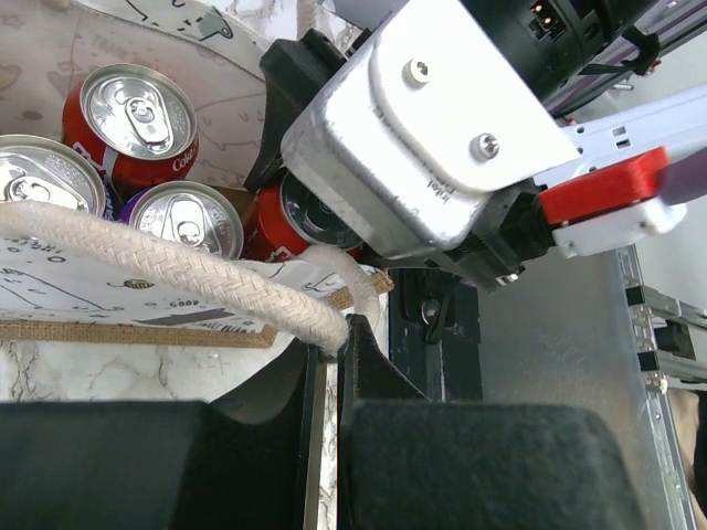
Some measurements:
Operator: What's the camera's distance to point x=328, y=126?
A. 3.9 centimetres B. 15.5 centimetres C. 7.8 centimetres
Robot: C. 7.8 centimetres
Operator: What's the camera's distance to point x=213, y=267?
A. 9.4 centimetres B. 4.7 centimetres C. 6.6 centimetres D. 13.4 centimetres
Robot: A. 9.4 centimetres
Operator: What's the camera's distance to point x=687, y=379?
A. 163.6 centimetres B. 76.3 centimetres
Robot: B. 76.3 centimetres
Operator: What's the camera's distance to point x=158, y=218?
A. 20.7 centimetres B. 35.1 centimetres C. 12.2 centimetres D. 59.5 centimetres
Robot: A. 20.7 centimetres
